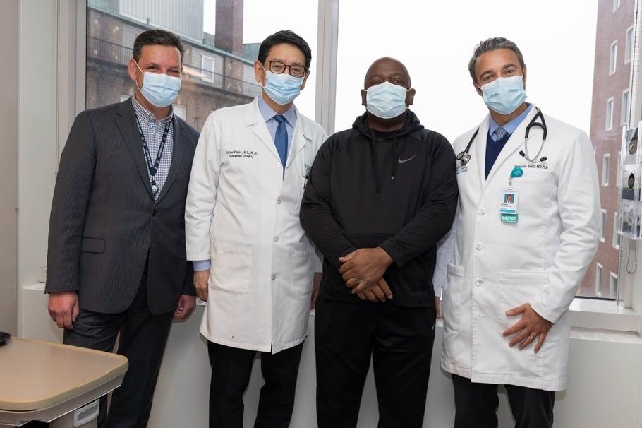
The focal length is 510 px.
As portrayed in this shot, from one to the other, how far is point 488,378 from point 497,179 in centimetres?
63

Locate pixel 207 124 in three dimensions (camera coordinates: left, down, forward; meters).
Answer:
(0.42, -0.33, 1.92)

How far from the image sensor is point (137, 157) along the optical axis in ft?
6.06

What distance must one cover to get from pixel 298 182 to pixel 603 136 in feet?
4.46

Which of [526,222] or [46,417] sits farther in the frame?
[526,222]

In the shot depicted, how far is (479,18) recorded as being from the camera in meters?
2.30

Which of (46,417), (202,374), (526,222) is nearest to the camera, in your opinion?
(46,417)

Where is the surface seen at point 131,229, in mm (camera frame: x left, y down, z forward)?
(676, 57, 1828)

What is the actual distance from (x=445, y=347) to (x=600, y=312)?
78 cm

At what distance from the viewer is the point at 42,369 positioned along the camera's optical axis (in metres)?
1.28

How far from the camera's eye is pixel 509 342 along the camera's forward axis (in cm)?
159

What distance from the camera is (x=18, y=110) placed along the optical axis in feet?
7.69

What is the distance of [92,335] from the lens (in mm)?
1826

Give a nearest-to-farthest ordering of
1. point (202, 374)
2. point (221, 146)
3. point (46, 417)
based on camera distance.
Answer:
1. point (46, 417)
2. point (221, 146)
3. point (202, 374)

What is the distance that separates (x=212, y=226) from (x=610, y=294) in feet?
5.69

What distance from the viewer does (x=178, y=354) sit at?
237 centimetres

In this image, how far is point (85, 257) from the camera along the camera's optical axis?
183cm

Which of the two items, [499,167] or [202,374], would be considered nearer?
[499,167]

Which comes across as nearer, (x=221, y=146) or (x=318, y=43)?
(x=221, y=146)

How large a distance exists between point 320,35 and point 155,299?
1420 millimetres

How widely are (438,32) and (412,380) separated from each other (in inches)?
61.0

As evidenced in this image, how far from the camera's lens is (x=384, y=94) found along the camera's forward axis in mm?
1728

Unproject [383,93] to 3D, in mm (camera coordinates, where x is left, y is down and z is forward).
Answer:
(-212, -408, 1729)
